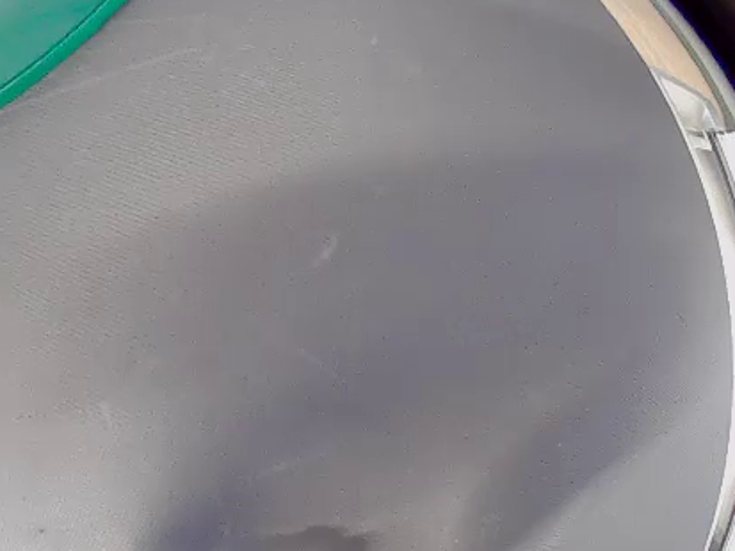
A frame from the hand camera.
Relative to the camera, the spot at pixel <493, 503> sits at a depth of 0.09 m.
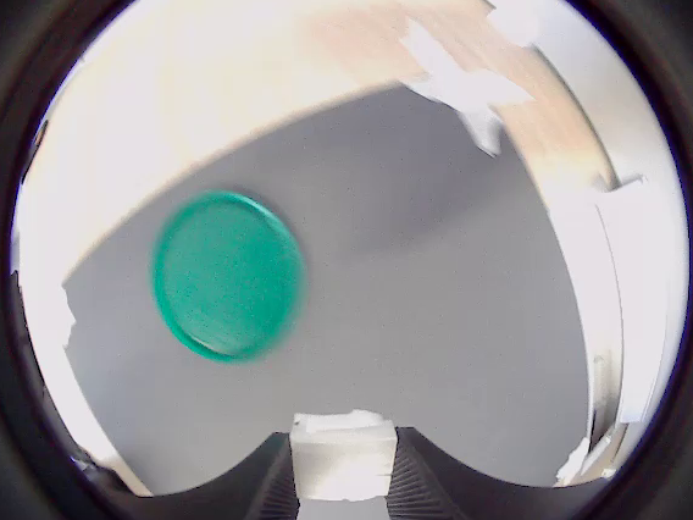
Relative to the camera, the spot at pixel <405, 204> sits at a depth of 0.18 m.
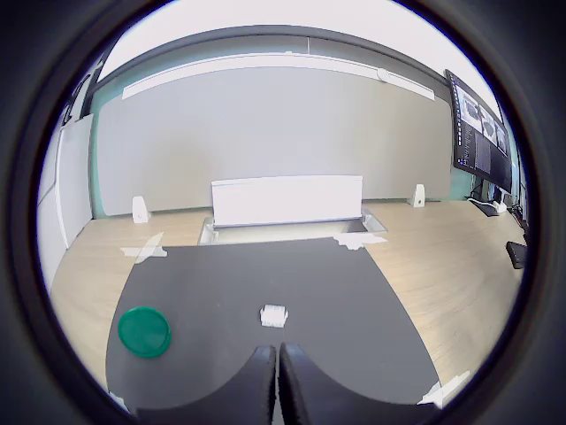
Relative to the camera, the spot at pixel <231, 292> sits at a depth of 0.30 m.
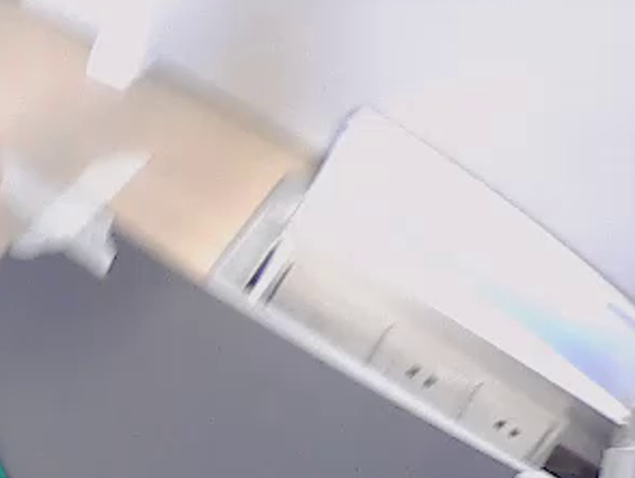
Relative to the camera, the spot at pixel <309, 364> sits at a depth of 0.36 m.
